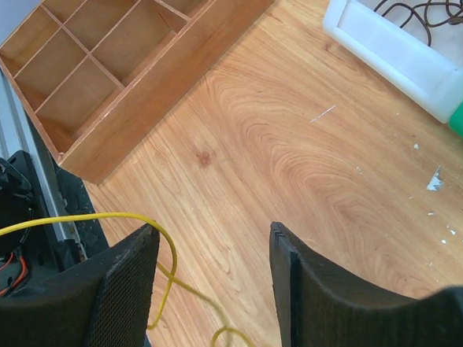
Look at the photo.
- If a person nudged the wooden tray @ (102, 59) into line with the gripper, toward which side of the image would they nudge it?
- right
- Gripper needs to line up with the white bin @ (434, 74). Right or left?
- right
- The wooden tray @ (102, 59) is where the white bin @ (434, 74) needs to go. Does it have to move closer to the camera or farther from the camera?
- farther
